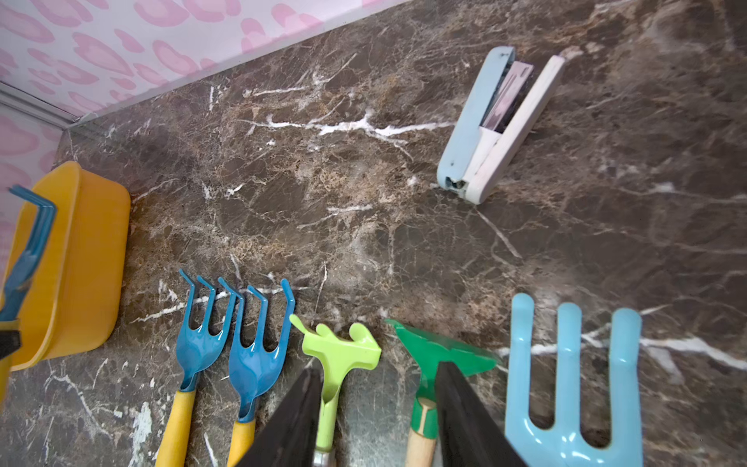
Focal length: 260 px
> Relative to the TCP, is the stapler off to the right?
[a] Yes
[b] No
a
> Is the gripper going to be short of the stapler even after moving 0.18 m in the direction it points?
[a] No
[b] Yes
a
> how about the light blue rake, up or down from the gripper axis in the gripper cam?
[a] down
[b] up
a
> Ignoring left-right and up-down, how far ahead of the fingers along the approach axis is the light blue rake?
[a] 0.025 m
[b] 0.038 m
a
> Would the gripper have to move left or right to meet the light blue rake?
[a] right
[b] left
a
